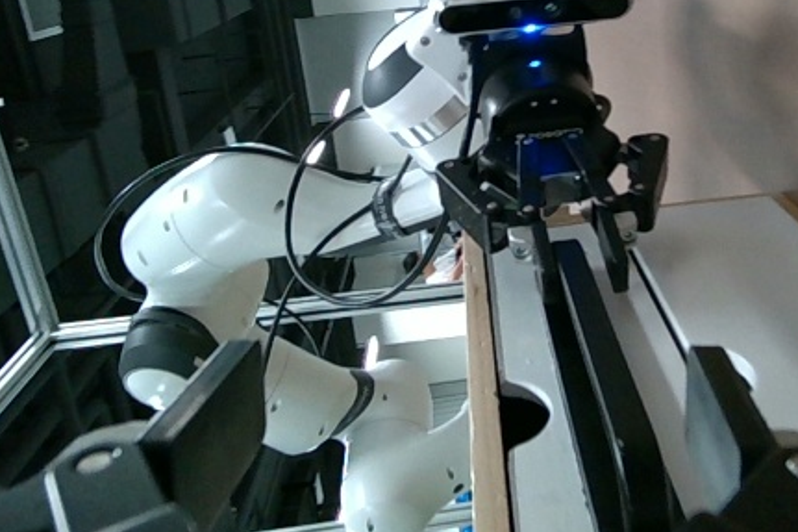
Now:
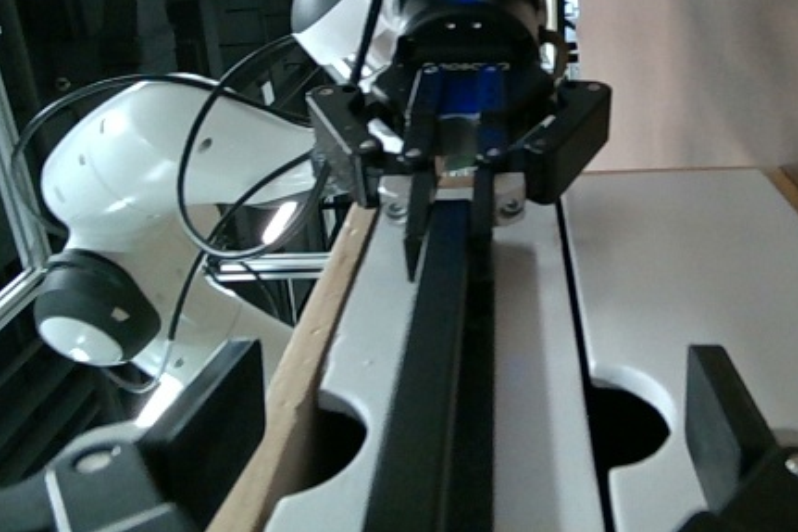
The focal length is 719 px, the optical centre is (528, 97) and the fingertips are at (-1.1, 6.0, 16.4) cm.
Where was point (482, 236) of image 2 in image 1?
[611, 262]
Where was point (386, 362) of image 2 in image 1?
[542, 360]
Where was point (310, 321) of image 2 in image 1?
[475, 336]
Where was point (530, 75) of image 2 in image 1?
[597, 134]
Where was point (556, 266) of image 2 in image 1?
[637, 282]
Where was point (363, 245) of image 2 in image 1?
[486, 279]
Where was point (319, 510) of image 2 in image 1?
[541, 452]
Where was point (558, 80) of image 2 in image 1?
[620, 136]
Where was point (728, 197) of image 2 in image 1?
[751, 220]
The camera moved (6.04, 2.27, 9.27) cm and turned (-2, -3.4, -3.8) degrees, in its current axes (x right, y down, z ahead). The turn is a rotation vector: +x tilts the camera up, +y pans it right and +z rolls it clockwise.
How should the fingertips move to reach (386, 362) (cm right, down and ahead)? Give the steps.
Same point in image 1: (542, 360)
Lens distortion: small
Corrected for the turn = (542, 360) rotated by (2, 3.4, 3.8) degrees = (568, 334)
Disparity in x = 568 - 386 = 182 px
Pixels from centre = 568 - 528 = 40 px
Depth = (focal length * move right - pixels from centre * move ahead) / disparity = (719 * 6.04 - 40 * 9.27) / 182 = (4342.76 - 370.8) / 182 = 3971.96 / 182 = 21.8 cm
Right of the camera = (x - centre x) * depth / focal length = (386 - 528) * 21.8 / 719 = -4.3 cm
Down from the camera = (y - centre y) * depth / focal length = (362 - 97) * 21.8 / 719 = 8.0 cm
From the fingertips = (right, down, depth) - fingertips = (-4.3, 8.0, 21.8) - (-1.1, 6.0, 16.4) = (-3.2, 2.0, 5.4) cm
Between the fingers? no
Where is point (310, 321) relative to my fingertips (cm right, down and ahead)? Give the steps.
Same point in image 1: (475, 336)
Lens distortion: small
Corrected for the turn = (475, 336) rotated by (2, 3.4, 3.8) degrees = (503, 305)
Disparity in x = 503 - 310 = 193 px
Pixels from centre = 503 - 528 = -25 px
Depth = (focal length * move right - pixels from centre * move ahead) / disparity = (719 * 6.04 - (-25) * 9.27) / 193 = (4342.76 - (-231.75)) / 193 = 4574.51 / 193 = 23.7 cm
Right of the camera = (x - centre x) * depth / focal length = (310 - 528) * 23.7 / 719 = -7.2 cm
Down from the camera = (y - centre y) * depth / focal length = (321 - 97) * 23.7 / 719 = 7.4 cm
From the fingertips = (right, down, depth) - fingertips = (-7.2, 7.4, 23.7) - (-1.1, 6.0, 16.4) = (-6.1, 1.4, 7.3) cm
Between the fingers? no
